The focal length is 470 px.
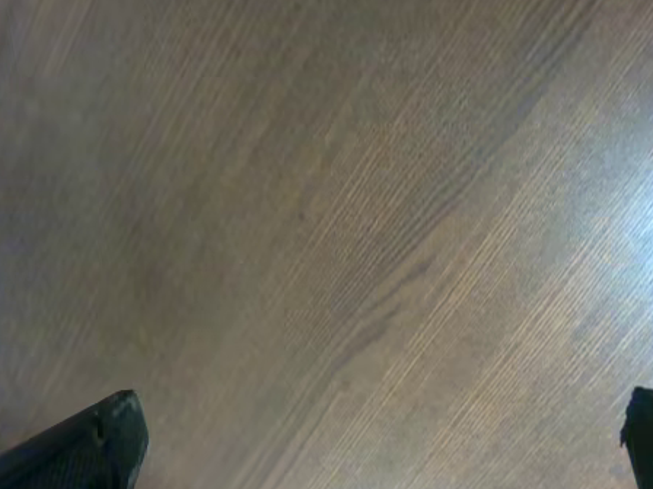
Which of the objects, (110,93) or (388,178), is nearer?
(388,178)

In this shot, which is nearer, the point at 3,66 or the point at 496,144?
the point at 496,144

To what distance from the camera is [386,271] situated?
0.298 metres

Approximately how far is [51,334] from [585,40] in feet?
1.318

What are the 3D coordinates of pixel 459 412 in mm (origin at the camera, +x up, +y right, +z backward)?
(-109, 87, -299)

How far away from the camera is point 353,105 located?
0.952 feet

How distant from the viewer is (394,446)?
31.1cm

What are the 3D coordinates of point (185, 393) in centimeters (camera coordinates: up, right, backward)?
(-10.4, -9.7, -34.0)

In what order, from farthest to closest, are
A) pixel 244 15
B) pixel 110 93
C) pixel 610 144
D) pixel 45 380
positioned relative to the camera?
1. pixel 45 380
2. pixel 110 93
3. pixel 244 15
4. pixel 610 144

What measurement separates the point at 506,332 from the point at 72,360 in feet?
0.995

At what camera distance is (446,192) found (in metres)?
0.284

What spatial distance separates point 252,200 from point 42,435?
238 mm

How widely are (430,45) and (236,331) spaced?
220 millimetres

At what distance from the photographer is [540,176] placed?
0.271 meters

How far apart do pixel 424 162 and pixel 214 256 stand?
15.0 cm

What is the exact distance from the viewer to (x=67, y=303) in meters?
0.351

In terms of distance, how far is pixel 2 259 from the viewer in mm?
359

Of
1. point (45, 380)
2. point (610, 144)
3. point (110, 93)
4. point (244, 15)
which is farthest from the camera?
point (45, 380)

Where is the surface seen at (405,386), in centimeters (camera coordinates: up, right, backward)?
(-9.3, 5.2, -30.5)

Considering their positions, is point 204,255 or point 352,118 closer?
point 352,118

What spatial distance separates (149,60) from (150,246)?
122 millimetres

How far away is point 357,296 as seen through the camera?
0.998 ft

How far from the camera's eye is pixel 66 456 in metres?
0.081
